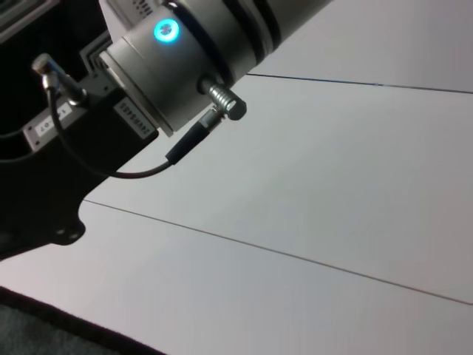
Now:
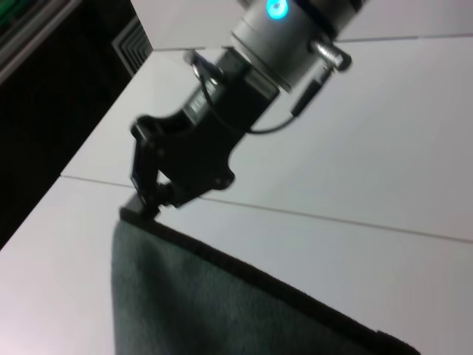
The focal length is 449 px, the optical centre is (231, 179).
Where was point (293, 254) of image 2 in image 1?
[234, 286]
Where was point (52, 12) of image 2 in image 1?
[21, 13]
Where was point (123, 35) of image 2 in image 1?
[92, 46]
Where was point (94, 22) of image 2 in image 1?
[65, 29]
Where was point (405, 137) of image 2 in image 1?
[358, 180]
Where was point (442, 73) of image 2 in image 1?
[399, 122]
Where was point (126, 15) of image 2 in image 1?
[98, 26]
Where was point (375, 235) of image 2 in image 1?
[320, 275]
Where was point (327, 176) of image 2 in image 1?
[278, 209]
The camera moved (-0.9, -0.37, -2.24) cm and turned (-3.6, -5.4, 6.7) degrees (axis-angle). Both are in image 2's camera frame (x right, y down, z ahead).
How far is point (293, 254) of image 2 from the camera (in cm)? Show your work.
In image 1: (234, 286)
Lens distortion: small
Corrected for the turn = (234, 286) rotated by (3.6, 5.4, -6.7) degrees = (287, 254)
Disparity in x = 287 − 293 = -6 px, too small to triangulate
Estimated depth ≈ 57.9 cm
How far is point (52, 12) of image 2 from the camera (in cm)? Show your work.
In image 1: (21, 13)
Lens distortion: small
Corrected for the turn = (21, 13) rotated by (3.6, 5.4, -6.7) degrees = (47, 11)
Disparity in x = 47 − 52 = -5 px, too small to triangulate
Estimated depth ≈ 203.0 cm
